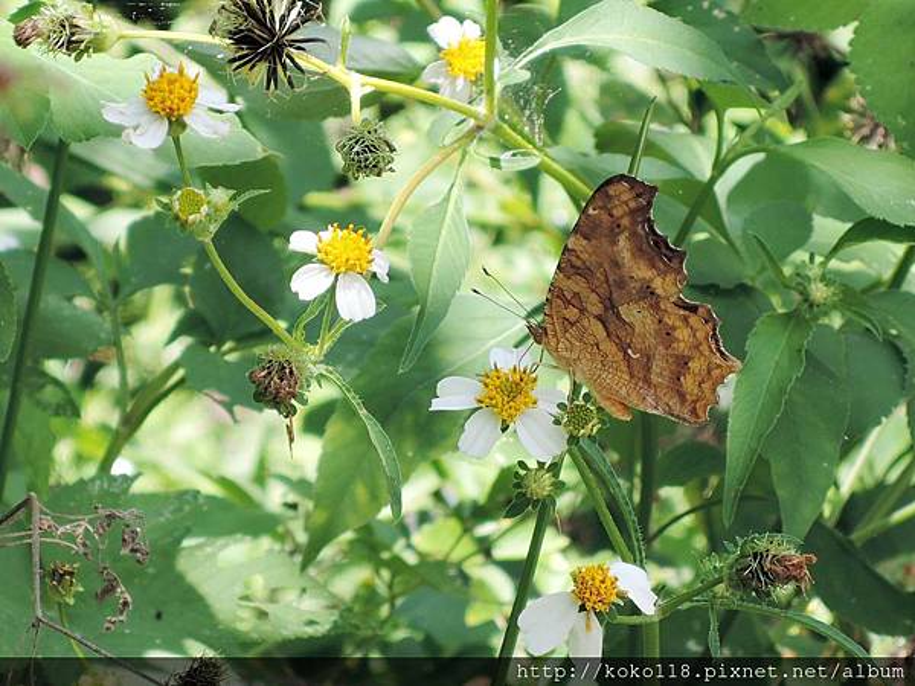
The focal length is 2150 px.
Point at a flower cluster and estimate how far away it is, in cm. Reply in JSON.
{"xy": [170, 108], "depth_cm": 35.6}
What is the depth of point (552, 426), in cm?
35.4
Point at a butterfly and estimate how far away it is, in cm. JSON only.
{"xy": [632, 311], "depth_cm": 36.6}
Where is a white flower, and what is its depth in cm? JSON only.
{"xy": [584, 609], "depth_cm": 35.3}
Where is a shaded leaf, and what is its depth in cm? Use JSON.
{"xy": [810, 433], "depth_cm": 38.5}
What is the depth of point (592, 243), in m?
0.358
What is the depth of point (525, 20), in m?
0.449
